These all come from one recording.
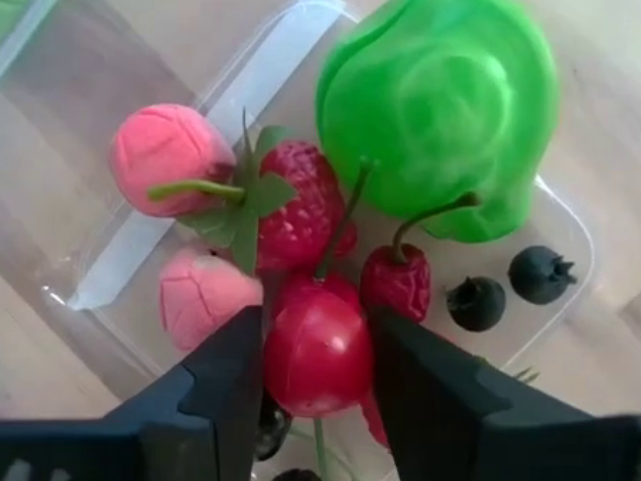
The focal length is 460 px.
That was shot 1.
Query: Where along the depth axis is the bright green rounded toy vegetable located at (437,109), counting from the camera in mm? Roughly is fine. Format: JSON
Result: {"value_mm": 82}
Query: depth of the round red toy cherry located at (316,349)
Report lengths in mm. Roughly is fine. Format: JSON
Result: {"value_mm": 93}
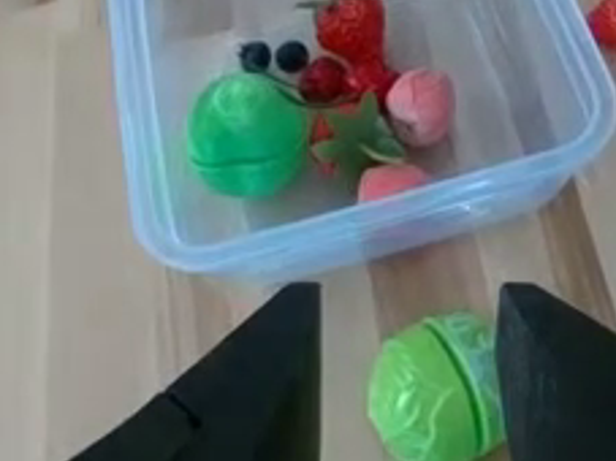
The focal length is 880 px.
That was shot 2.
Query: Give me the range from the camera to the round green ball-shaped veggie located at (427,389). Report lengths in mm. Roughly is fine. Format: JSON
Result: {"value_mm": 293}
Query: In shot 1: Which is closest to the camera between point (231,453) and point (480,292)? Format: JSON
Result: {"value": "point (231,453)"}
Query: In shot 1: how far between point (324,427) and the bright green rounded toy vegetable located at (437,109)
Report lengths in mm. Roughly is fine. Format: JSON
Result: {"value_mm": 100}
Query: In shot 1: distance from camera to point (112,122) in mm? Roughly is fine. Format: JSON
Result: {"value_mm": 130}
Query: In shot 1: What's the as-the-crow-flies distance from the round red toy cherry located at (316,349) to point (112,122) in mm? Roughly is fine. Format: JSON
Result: {"value_mm": 91}
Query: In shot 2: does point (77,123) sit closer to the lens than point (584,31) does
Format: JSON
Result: {"value": false}
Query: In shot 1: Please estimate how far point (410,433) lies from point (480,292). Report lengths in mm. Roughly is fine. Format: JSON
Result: {"value_mm": 53}
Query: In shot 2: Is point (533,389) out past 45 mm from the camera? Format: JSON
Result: {"value": true}
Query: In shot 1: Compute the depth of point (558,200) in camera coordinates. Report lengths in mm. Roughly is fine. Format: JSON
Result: {"value_mm": 132}
